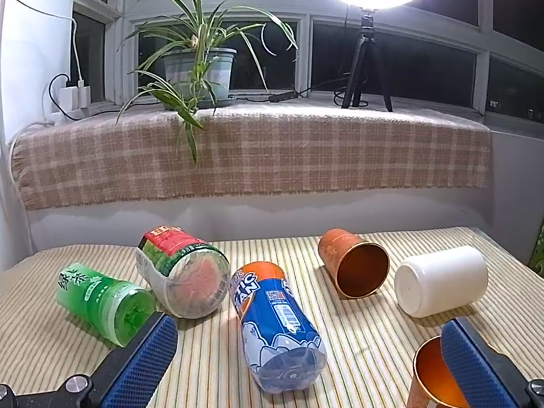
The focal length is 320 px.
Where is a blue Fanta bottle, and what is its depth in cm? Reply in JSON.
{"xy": [276, 327], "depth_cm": 23.4}
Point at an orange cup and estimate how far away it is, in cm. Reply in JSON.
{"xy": [436, 403], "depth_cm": 15.3}
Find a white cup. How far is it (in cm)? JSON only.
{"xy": [441, 280], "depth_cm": 31.2}
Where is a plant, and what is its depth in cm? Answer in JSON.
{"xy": [195, 63], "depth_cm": 39.7}
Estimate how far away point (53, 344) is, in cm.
24.8
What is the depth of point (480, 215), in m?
0.64
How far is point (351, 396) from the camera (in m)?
0.24
